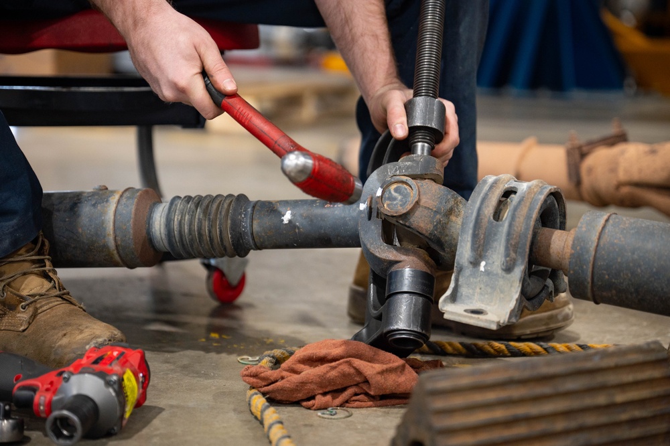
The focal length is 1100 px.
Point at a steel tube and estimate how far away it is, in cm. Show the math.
Position in the image: (100, 228)
Edges: (43, 224), (145, 231)
Size in the image = √((145 − 43)² + (231 − 224)²) = 102 px
Real size ≈ 13.3 cm
Distance from the camera = focal length × real size / size in the image = 1100 × 13.3 / 102 = 143.4 cm
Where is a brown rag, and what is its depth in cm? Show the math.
Position in the image: (338, 376)
Edges: (242, 378), (441, 365)
Size in the image = √((441 − 242)² + (378 − 365)²) = 199 px
Real size ≈ 23.4 cm
Distance from the camera = focal length × real size / size in the image = 1100 × 23.4 / 199 = 129.3 cm
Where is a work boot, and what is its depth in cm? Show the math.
Position in the image: (512, 331)
Edges: (349, 291), (570, 323)
Size in the image = √((570 − 349)² + (323 − 291)²) = 223 px
Real size ≈ 31.2 cm
Distance from the camera = focal length × real size / size in the image = 1100 × 31.2 / 223 = 153.9 cm
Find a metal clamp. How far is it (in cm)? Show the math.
Position in the image: (502, 252)
Edges: (480, 326), (526, 183)
Size in the image = √((526 − 480)² + (326 − 183)²) = 150 px
Real size ≈ 16.7 cm
Distance from the camera = focal length × real size / size in the image = 1100 × 16.7 / 150 = 122.5 cm
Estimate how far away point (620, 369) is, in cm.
112.8
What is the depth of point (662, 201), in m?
1.996
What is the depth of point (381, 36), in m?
1.558
